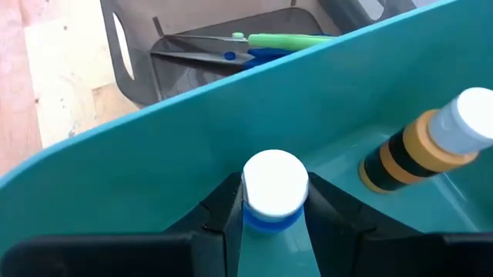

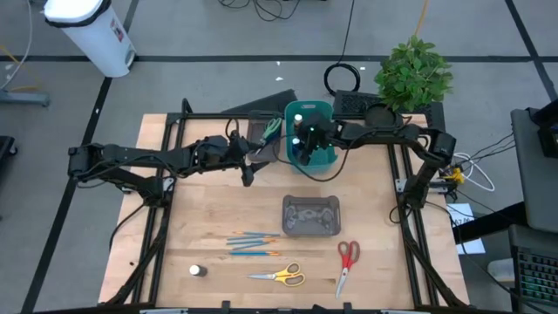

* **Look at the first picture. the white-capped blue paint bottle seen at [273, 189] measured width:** 24 mm
